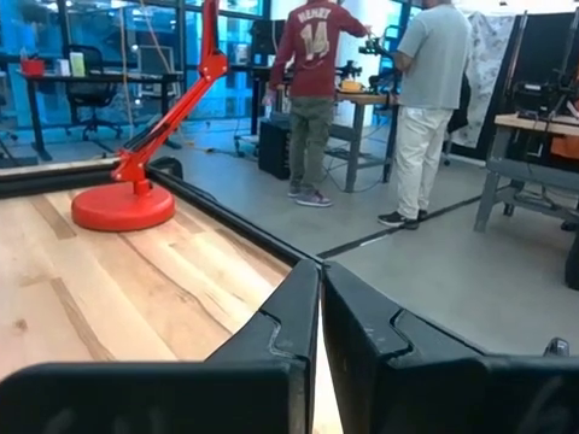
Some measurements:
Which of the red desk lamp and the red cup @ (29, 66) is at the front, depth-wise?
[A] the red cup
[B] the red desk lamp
B
